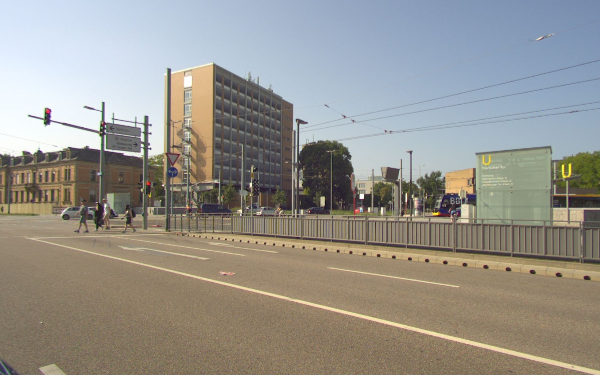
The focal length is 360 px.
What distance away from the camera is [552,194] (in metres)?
18.0

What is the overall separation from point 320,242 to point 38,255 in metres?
8.64

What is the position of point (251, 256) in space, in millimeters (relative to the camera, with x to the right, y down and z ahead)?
(-1440, 1980, 10682)

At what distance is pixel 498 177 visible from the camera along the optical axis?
63.4ft

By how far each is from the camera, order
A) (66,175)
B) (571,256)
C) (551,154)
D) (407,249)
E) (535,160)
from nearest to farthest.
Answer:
(571,256) < (407,249) < (535,160) < (551,154) < (66,175)

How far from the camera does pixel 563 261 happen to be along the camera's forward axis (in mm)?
8511

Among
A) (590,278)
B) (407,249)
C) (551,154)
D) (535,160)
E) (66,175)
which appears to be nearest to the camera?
(590,278)

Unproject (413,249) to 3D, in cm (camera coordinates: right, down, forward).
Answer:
(345, 185, 1108)

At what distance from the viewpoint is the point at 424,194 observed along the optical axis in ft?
144

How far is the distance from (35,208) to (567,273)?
87.8m

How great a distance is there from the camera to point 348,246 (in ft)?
40.3

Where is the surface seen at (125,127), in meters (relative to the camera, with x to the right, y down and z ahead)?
(-10.52, -3.53, 21.99)

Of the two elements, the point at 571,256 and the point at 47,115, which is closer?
the point at 571,256

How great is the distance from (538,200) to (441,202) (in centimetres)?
3488

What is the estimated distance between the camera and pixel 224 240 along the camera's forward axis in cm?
1600

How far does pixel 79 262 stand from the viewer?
881 centimetres

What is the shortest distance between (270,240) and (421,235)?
6.28 metres

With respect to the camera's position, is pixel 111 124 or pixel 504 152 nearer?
pixel 504 152

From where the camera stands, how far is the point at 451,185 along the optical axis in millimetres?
66057

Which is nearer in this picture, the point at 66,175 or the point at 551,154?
the point at 551,154

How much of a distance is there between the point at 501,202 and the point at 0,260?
2095 centimetres

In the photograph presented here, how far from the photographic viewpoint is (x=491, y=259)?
9.44 metres

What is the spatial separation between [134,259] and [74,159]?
3174 inches
